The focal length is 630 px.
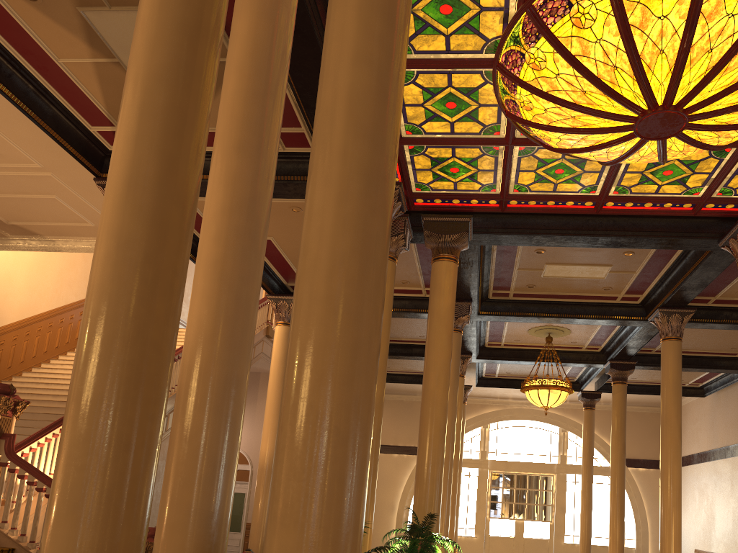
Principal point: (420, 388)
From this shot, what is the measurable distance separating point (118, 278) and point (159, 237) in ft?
0.73

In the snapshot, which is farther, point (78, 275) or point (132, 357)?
point (78, 275)

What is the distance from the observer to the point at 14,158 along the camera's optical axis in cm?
826

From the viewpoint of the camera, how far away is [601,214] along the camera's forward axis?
843cm

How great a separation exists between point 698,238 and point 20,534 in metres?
9.17

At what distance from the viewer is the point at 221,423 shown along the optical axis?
10.2 feet

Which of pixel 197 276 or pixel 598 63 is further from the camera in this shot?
pixel 598 63

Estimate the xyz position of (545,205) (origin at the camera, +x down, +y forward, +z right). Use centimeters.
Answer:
(-243, 832, 166)

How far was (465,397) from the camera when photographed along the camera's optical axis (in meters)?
19.6

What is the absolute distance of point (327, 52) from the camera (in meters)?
2.51

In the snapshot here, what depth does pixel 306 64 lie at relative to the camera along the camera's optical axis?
18.0ft

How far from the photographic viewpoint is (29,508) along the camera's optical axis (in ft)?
24.1

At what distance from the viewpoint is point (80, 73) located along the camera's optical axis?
6.27m

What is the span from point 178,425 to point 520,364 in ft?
49.5

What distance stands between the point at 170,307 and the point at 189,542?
46.5 inches

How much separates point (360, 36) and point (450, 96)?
13.5 ft

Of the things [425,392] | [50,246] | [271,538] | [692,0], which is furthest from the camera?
[50,246]

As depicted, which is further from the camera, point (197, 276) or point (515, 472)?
point (515, 472)

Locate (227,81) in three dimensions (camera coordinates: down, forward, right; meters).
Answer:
(-1.69, 3.46, -1.08)

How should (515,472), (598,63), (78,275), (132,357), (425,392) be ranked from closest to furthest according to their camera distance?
(132,357) → (598,63) → (425,392) → (78,275) → (515,472)

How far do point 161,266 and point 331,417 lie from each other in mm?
931

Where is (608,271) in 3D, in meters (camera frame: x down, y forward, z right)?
(-1.95, 10.43, 3.14)

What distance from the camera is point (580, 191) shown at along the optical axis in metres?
7.91
